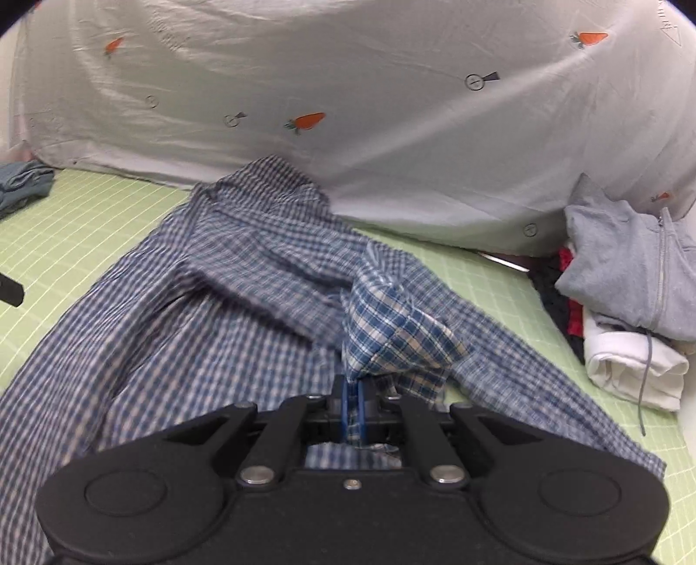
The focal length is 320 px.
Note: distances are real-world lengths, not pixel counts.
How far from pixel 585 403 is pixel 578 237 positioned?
23.3 centimetres

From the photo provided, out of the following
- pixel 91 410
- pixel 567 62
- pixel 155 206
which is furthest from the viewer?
pixel 155 206

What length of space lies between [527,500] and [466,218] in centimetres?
50.6

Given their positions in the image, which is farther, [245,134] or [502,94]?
[245,134]

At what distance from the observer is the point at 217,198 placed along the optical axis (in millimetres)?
448

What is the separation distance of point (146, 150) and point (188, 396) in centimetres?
55.8

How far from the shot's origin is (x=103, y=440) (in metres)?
0.162

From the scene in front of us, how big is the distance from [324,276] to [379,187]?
0.236 m

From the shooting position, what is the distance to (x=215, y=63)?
0.379m

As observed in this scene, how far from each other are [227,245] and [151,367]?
0.167m

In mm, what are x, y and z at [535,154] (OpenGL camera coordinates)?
(282, 228, -413)

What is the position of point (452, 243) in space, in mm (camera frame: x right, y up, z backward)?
(170, 100, -542)

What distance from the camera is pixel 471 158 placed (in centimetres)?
44.3

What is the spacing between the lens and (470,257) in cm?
55.3

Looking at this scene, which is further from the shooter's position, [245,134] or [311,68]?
[245,134]

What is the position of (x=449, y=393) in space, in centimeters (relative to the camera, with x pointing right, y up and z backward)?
(9.3, -9.2, -29.9)

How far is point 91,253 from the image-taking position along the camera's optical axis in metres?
0.323

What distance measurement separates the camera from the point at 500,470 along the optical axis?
53 millimetres

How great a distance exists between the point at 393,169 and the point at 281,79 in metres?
0.232

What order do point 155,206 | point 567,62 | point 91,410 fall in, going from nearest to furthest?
point 91,410 < point 567,62 < point 155,206

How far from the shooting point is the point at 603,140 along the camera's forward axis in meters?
0.361

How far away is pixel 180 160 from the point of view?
1.699 ft

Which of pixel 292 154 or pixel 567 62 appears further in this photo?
pixel 292 154
